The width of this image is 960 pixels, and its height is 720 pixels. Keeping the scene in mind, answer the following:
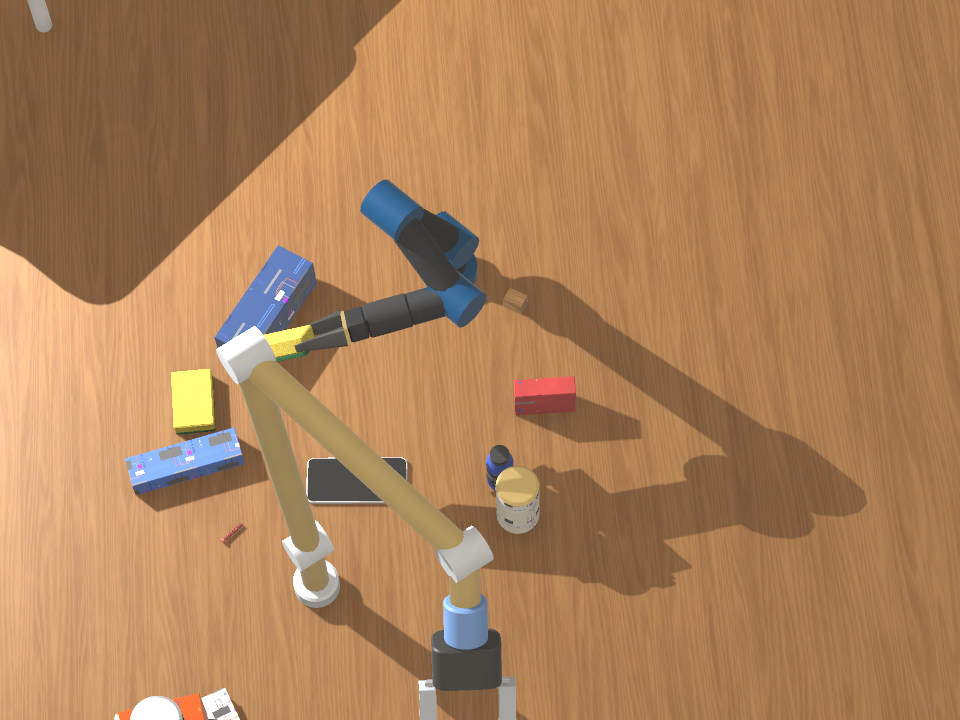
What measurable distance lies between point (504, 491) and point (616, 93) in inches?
31.52

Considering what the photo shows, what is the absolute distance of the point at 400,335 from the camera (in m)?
4.074

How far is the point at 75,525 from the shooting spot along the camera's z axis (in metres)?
3.945

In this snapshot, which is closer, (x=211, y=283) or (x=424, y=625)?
(x=424, y=625)

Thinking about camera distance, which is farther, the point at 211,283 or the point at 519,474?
the point at 211,283

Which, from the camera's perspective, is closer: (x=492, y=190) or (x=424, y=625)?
(x=424, y=625)

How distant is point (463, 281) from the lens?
3.767 meters

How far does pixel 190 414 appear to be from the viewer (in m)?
3.991

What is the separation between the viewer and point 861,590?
3874mm

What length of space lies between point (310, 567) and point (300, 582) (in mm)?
108

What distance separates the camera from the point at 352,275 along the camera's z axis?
4.121m

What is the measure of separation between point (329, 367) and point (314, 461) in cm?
16.7

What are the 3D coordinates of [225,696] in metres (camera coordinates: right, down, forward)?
(-0.381, 0.503, 3.799)

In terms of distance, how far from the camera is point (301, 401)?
326.4cm

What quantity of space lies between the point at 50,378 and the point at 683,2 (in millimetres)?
1246

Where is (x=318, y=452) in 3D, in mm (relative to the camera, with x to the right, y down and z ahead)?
(-254, 145, 3989)

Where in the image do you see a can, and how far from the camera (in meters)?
[517, 499], 3.818 meters

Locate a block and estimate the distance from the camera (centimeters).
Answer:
(515, 300), 406.6 centimeters

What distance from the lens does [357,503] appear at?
3949 mm
